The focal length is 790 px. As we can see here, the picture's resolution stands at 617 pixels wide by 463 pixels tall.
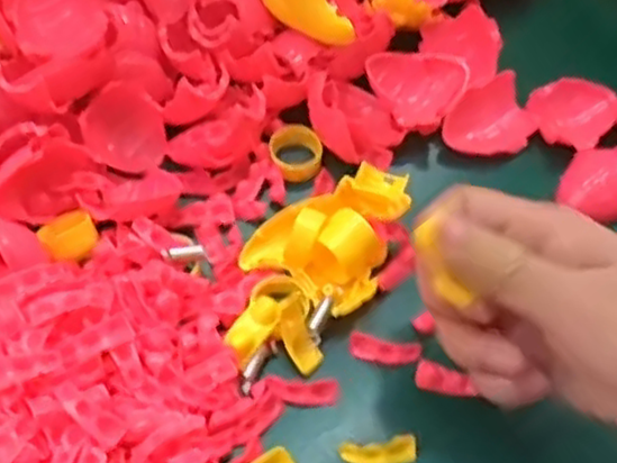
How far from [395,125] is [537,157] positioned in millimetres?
70

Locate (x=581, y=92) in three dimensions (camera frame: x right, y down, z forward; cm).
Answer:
(13.5, -6.9, 39.6)

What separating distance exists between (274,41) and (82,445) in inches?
8.61

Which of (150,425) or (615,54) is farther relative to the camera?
(615,54)

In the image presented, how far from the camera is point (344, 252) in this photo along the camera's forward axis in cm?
33.0

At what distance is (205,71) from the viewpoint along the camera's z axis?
382mm

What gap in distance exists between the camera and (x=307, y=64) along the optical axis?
0.390m

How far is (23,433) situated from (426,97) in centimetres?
24.3

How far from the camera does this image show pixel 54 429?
11.52 inches

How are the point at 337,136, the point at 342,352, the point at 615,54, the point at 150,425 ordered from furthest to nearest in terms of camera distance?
1. the point at 615,54
2. the point at 337,136
3. the point at 342,352
4. the point at 150,425

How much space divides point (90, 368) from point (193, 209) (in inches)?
3.63

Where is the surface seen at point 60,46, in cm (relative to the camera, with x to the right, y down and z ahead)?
(-10.9, -8.1, 34.7)

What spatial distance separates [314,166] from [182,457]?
0.490 feet

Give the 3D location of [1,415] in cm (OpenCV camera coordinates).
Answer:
(-11.3, 6.8, 29.1)

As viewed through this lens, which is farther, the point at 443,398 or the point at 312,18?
the point at 312,18

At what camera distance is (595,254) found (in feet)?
0.843

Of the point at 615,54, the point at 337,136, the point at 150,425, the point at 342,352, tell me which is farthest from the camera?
the point at 615,54

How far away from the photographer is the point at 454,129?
383 millimetres

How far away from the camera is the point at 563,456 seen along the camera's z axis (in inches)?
12.16

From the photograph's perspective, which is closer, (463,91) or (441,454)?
(441,454)

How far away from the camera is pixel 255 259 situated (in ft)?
1.148

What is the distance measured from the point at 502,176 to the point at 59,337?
216 mm

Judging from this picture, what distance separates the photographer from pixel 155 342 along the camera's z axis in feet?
1.039
